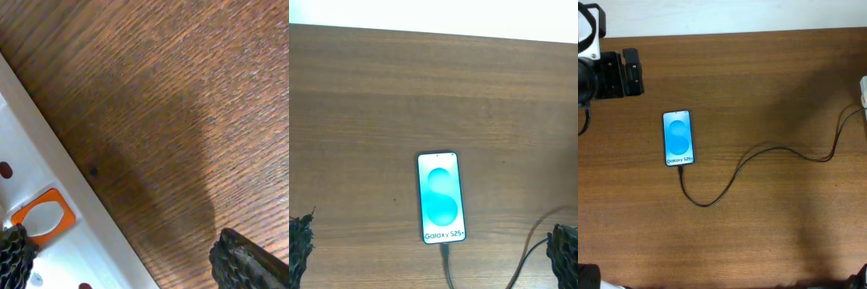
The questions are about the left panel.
> What move do the gripper fingers need, in their own frame, to reach the orange switch at (42, 216)?
About 0.030 metres left, 0.006 metres up and 0.005 metres forward.
